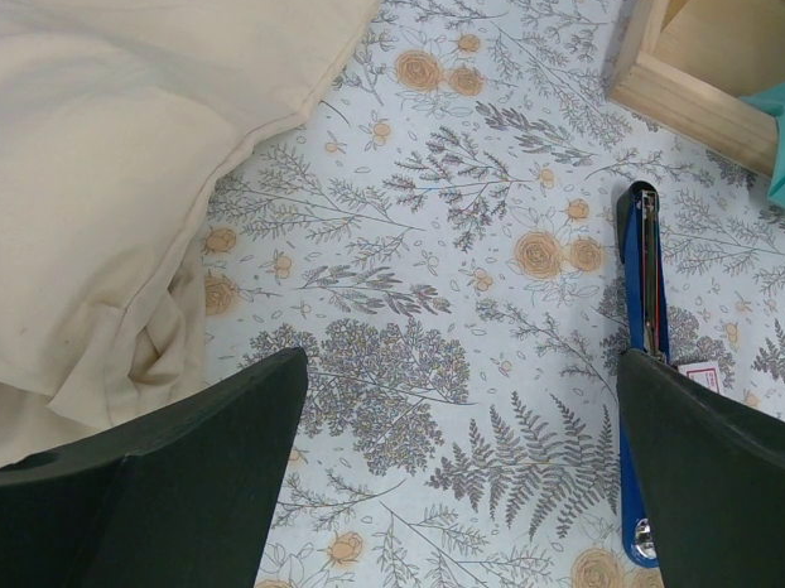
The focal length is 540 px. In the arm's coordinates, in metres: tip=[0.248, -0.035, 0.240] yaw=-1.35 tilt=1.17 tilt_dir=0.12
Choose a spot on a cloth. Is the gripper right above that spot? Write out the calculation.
Cloth: at (116, 86)
Spot straight below the gripper: (386, 414)
Offset right in the picture: about -0.160 m
Offset up in the picture: about 0.163 m
Picture right, in the arm's axes = (cos(yaw), sin(yaw)) = (cos(-1.35), sin(-1.35)) = (0.219, -0.976)
Picture up, in the arm's axes = (-sin(yaw), cos(yaw)) = (0.976, 0.219)
Move = offset right * picture right + offset up * picture up = -0.160 * (0.219, -0.976) + 0.163 * (0.976, 0.219) = (0.124, 0.192) m
Goal = tip + move = (0.248, -0.035) + (0.124, 0.192) = (0.372, 0.157) m
Length of the move = sqrt(0.124^2 + 0.192^2) = 0.229 m
Lined up (within 0.02 m)? 0.229 >= 0.02, so no
